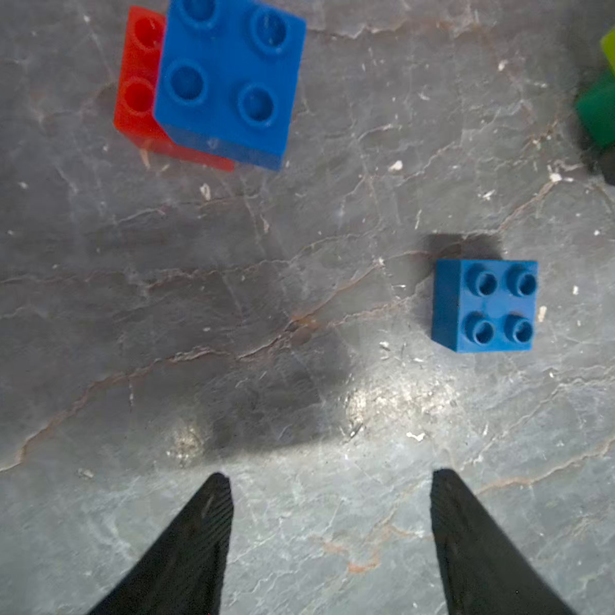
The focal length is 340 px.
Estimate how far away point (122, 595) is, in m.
0.06
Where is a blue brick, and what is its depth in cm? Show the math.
Position in the image: (486, 306)
Opposite edges: (433, 304), (535, 309)
Size in the image = sqrt((535 - 433)^2 + (309 - 304)^2) = 102 px
Actual size: about 3.7 cm
Distance from the camera = focal length * actual size / size in the image = 340 * 3.7 / 102 = 12.3 cm
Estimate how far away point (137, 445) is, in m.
0.12
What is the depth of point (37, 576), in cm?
12.2
